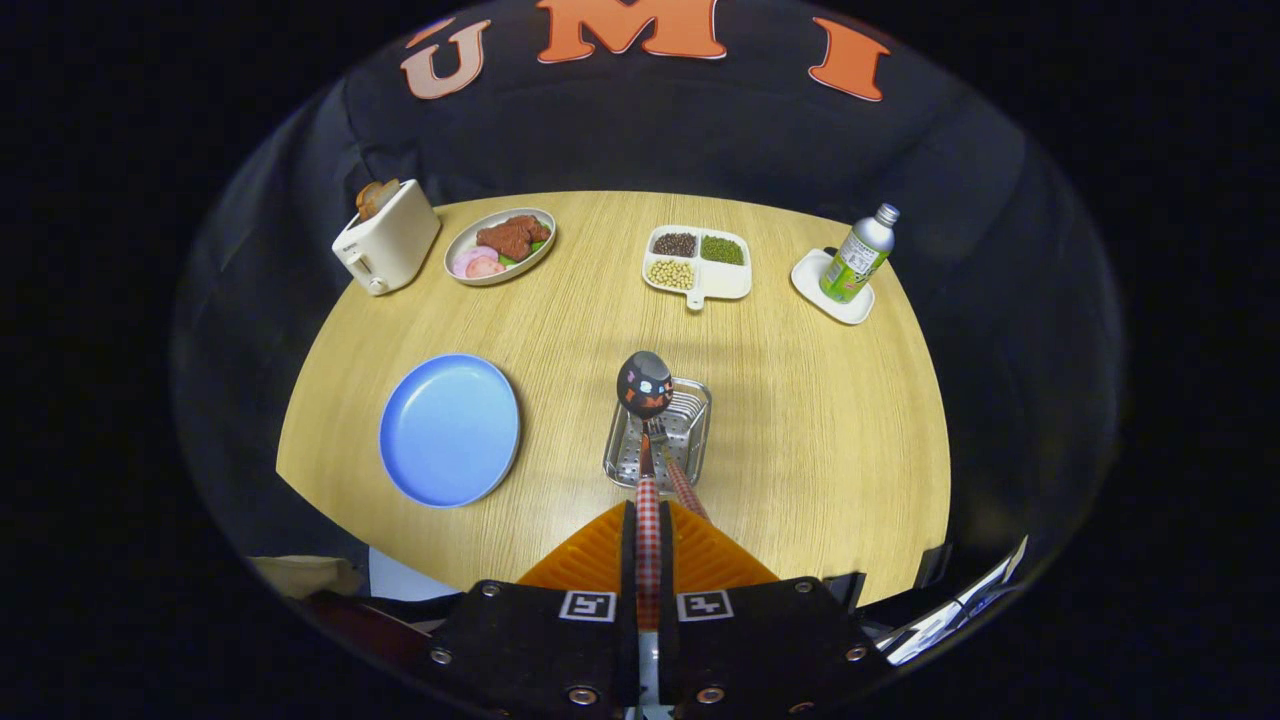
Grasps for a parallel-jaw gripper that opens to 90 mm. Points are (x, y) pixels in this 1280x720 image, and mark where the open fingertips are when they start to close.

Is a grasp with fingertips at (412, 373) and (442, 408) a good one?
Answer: Yes

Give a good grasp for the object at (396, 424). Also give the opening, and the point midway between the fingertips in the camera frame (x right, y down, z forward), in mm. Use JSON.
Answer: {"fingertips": [[479, 477], [501, 511]], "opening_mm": 49, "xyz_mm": [-166, 145, 294]}

